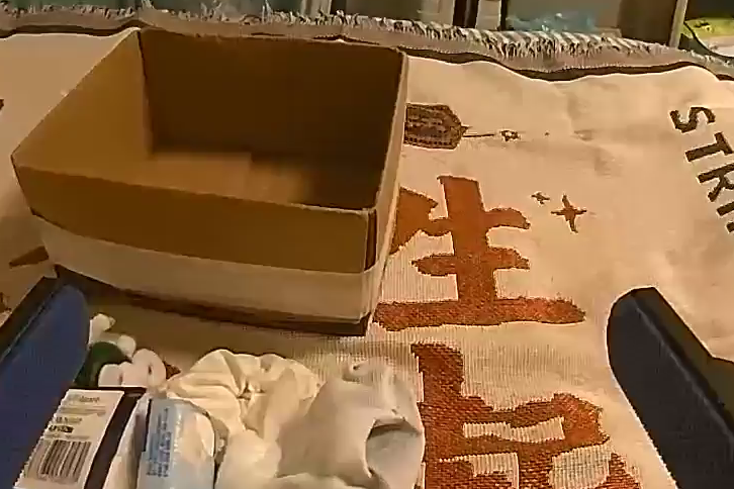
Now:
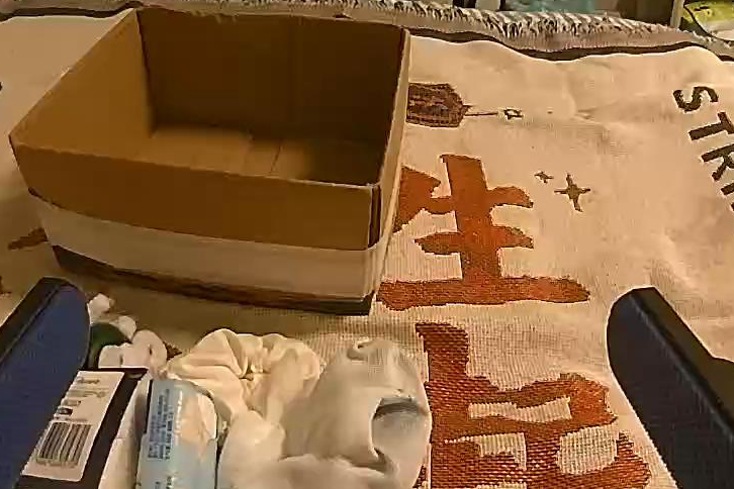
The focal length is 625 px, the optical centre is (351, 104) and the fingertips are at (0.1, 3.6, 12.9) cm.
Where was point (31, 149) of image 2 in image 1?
[33, 169]
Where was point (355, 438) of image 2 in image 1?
[350, 457]
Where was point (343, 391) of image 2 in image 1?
[339, 411]
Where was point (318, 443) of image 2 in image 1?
[314, 461]
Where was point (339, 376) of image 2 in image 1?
[335, 396]
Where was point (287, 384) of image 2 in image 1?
[284, 403]
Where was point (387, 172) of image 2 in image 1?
[384, 194]
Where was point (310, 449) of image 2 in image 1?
[306, 467]
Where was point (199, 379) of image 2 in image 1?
[197, 398]
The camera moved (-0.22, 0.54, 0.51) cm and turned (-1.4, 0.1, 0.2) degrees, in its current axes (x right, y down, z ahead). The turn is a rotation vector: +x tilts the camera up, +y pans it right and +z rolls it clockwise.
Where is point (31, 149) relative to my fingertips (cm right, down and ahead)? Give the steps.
Same point in image 1: (33, 169)
Lens distortion: too large to triangulate
Estimated depth ≈ 32.0 cm
Right of the camera ≈ -18.1 cm
Down from the camera ≈ 2.5 cm
Offset = (right, down, depth) - fingertips = (-18.1, 2.5, 32.0) - (0.1, 3.6, 12.9) = (-18.2, -1.1, 19.1) cm
Would the fingertips close on that exact spot? no
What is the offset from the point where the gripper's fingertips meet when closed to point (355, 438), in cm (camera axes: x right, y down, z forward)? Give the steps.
Same point in image 1: (350, 457)
Lens distortion: too large to triangulate
Estimated depth ≈ 21.8 cm
Right of the camera ≈ 0.2 cm
Down from the camera ≈ 13.0 cm
Offset = (right, down, depth) - fingertips = (0.2, 13.0, 21.8) - (0.1, 3.6, 12.9) = (0.1, 9.4, 8.9) cm
Would the fingertips close on that exact spot? no
